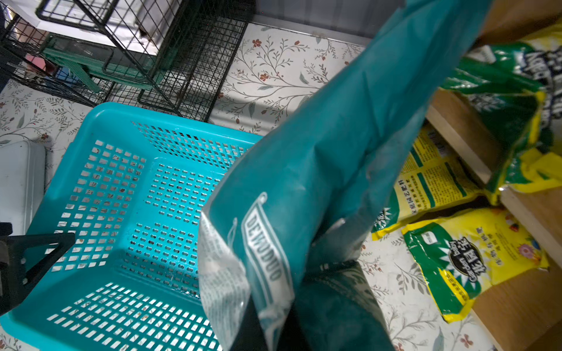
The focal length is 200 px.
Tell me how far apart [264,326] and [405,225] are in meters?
0.274

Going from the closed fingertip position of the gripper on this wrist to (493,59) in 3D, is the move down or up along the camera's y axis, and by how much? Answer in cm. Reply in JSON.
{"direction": "up", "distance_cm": 11.5}

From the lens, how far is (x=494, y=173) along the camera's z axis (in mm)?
128

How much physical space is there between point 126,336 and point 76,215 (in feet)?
0.524

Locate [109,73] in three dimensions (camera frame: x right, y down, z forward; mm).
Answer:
(-222, -125, 266)

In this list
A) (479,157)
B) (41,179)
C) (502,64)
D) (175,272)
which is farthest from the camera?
(41,179)

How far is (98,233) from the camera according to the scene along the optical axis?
0.294 m

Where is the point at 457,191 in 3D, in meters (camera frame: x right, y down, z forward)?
(0.238, 0.023, 0.255)

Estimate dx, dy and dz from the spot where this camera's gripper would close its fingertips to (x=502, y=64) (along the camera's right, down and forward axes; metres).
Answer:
(0.137, -0.111, 0.022)

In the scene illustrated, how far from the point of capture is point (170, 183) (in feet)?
1.097

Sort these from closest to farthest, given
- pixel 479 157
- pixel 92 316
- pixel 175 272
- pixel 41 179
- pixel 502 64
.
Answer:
pixel 502 64, pixel 479 157, pixel 92 316, pixel 175 272, pixel 41 179

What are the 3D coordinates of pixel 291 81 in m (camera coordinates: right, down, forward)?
(0.032, -0.155, 0.360)

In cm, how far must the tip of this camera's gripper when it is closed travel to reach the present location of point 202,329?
22.8

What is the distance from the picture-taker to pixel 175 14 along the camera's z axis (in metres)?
0.230

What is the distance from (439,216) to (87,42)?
49.2cm

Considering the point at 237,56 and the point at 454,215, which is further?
the point at 237,56

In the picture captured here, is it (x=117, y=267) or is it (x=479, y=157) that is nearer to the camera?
(x=479, y=157)

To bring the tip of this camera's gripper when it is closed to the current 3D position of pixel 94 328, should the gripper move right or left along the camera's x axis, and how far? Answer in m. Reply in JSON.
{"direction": "left", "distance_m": 0.204}

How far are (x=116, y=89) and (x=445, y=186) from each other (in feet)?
1.868

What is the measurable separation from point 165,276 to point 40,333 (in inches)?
4.90

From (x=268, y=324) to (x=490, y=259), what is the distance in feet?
1.044

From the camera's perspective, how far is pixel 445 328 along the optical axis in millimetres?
265

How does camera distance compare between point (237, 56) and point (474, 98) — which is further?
point (237, 56)

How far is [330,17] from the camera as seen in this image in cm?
38.3

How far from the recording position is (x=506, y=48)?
0.117m

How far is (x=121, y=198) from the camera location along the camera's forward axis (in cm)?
31.5

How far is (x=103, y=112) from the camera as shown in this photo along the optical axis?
0.261m
